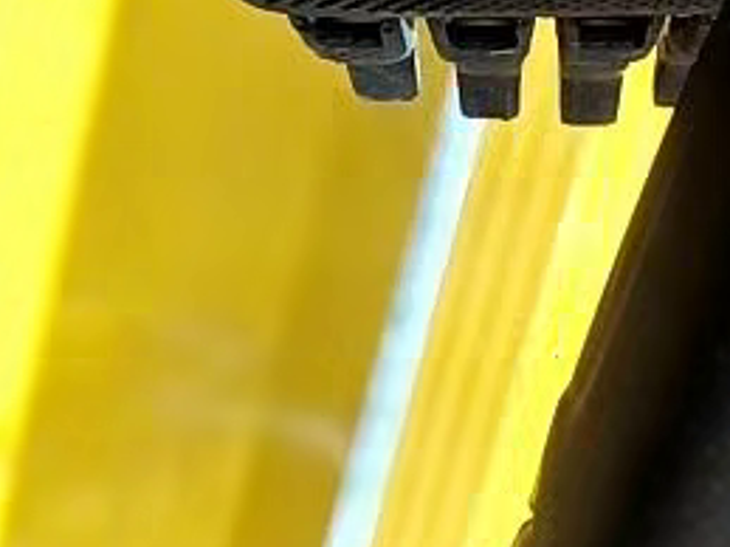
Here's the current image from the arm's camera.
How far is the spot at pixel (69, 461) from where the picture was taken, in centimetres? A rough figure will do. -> 65
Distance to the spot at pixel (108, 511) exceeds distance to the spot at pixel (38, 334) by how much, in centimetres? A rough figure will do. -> 9
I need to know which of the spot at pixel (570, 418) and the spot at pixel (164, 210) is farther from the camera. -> spot at pixel (164, 210)
